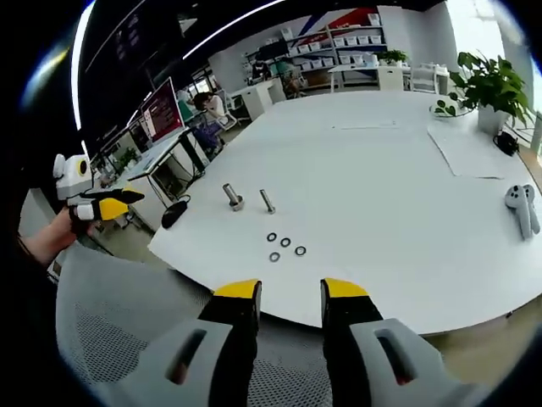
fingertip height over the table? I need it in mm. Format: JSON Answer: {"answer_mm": 131}
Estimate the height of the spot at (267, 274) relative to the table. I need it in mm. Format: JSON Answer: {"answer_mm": 0}
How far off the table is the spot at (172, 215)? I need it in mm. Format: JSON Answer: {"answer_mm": 18}
